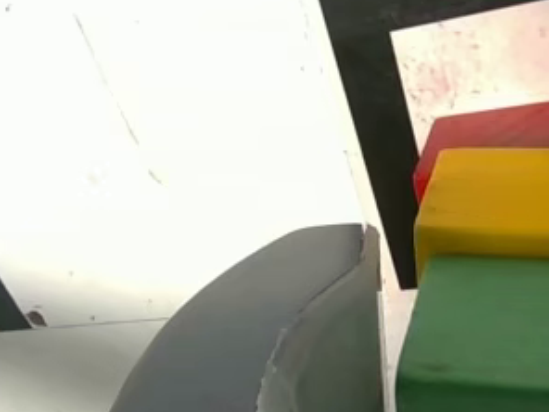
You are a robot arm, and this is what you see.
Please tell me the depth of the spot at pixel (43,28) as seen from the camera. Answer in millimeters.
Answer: Its depth is about 251 mm.
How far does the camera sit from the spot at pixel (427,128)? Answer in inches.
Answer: About 8.8 in.
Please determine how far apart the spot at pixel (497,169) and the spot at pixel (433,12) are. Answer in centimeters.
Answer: Roughly 6.4 cm in a straight line.
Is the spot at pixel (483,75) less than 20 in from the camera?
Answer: yes
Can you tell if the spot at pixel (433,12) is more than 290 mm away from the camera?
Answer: no
